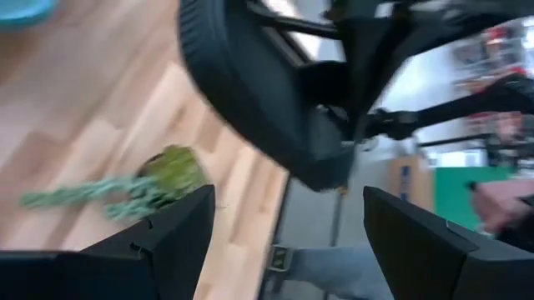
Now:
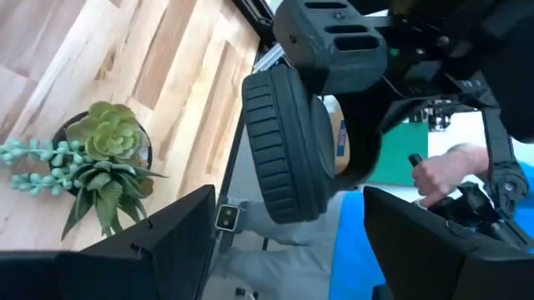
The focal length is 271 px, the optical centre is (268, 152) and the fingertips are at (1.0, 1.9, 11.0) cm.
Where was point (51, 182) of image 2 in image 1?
[131, 209]
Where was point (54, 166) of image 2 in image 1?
[133, 197]
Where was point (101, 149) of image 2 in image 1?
[169, 184]
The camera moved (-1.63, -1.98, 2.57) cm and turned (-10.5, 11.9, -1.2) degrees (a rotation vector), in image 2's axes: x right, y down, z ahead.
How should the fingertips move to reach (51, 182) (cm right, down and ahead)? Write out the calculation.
Same point in image 1: (131, 209)
Lens distortion: small
Corrected for the turn = (131, 209) rotated by (10.5, -11.9, 1.2) degrees = (54, 159)
Disparity in y = 159 - 182 = -23 px
Pixels from centre = 159 - 152 = 7 px
Depth = (focal length · move down - pixels from centre · move ahead) / disparity = (271 · (-1.98) - 7 · 2.57) / (-23) = (-536.58 - 17.99) / (-23) = -554.57 / (-23) = 24.1 cm
Right of the camera ≈ -19.6 cm
Down from the camera ≈ 2.7 cm
From the fingertips = (right, down, depth) - fingertips = (-19.6, 2.7, 24.1) - (1.0, 1.9, 11.0) = (-20.6, 0.8, 13.1) cm
Between the fingers? no
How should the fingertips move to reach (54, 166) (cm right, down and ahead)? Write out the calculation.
Same point in image 1: (133, 197)
Lens distortion: small
Corrected for the turn = (133, 197) rotated by (10.5, -11.9, 1.2) degrees = (55, 146)
Disparity in y = 146 - 166 = -20 px
Pixels from centre = 146 - 152 = -6 px
Depth = (focal length · move down - pixels from centre · move ahead) / disparity = (271 · (-1.98) - (-6) · 2.57) / (-20) = (-536.58 - (-15.42)) / (-20) = -521.16 / (-20) = 26.1 cm
Right of the camera ≈ -20.9 cm
Down from the camera ≈ 1.4 cm
From the fingertips = (right, down, depth) - fingertips = (-20.9, 1.4, 26.1) - (1.0, 1.9, 11.0) = (-21.9, -0.5, 15.1) cm
Between the fingers? no
